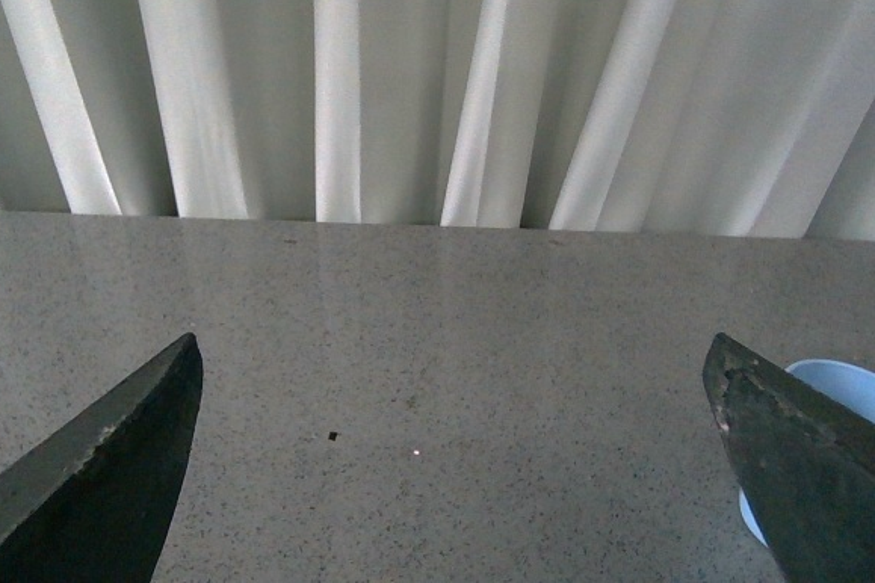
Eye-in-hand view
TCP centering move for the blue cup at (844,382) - 248 mm to the right, then 175 mm down
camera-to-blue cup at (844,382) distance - 339 mm
